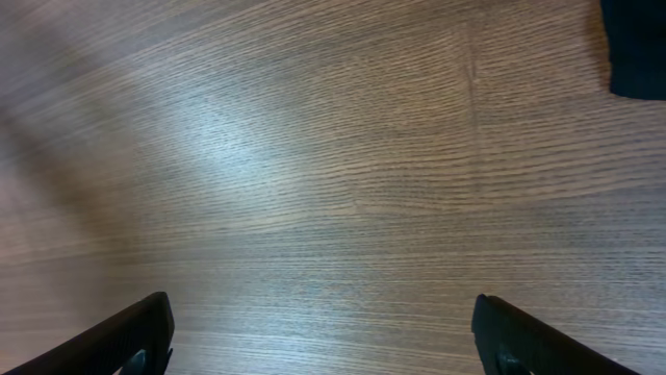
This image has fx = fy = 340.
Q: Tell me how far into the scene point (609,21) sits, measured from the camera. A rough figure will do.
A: 0.16 m
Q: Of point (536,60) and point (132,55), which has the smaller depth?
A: Point (536,60)
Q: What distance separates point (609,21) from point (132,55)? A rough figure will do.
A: 0.30 m
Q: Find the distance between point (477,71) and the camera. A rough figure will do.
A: 0.18 m
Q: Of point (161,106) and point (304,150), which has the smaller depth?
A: Point (304,150)
